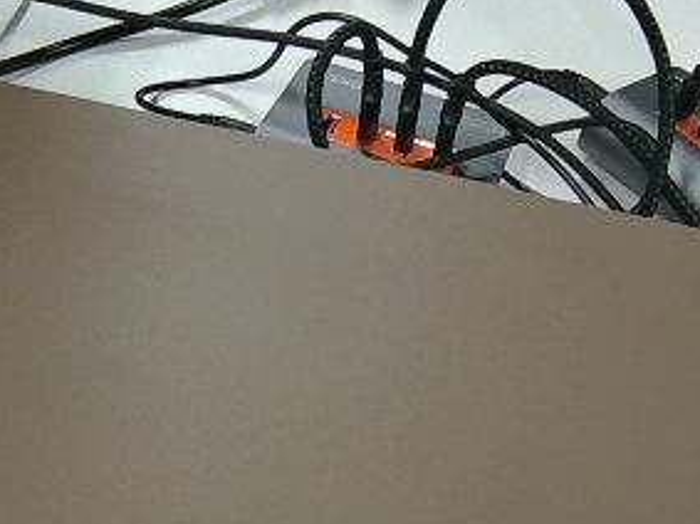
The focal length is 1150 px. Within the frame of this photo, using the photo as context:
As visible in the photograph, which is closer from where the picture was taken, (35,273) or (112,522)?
(112,522)

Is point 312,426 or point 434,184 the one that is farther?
point 434,184

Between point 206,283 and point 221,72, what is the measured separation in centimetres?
16.2

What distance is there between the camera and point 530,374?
33.3 cm

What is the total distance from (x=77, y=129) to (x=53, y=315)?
7.0 centimetres

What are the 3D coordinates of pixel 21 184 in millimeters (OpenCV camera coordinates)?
(-100, -24, 361)

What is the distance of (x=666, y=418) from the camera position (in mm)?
327

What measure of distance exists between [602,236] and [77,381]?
16.6 cm

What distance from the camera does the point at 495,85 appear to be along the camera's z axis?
485mm

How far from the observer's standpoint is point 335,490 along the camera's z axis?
0.31 m

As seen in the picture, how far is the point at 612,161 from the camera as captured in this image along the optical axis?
0.44 metres

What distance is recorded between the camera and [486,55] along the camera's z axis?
503 millimetres

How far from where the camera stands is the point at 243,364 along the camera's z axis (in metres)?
0.33

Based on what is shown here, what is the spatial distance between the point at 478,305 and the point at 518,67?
0.332 ft

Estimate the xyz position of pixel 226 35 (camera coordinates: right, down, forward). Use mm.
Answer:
(-48, -89, 456)

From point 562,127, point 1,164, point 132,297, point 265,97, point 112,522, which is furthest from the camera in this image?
point 265,97

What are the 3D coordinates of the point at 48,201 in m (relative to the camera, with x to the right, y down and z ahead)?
(-0.092, -0.018, 0.358)

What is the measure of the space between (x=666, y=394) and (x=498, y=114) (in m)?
0.14

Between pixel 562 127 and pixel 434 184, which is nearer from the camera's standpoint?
pixel 434 184

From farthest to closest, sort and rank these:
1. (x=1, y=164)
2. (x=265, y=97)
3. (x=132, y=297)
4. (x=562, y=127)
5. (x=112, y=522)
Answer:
(x=265, y=97), (x=562, y=127), (x=1, y=164), (x=132, y=297), (x=112, y=522)

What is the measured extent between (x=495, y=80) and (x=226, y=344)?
208 mm

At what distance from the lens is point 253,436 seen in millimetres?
316

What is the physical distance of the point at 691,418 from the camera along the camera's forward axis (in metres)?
0.33
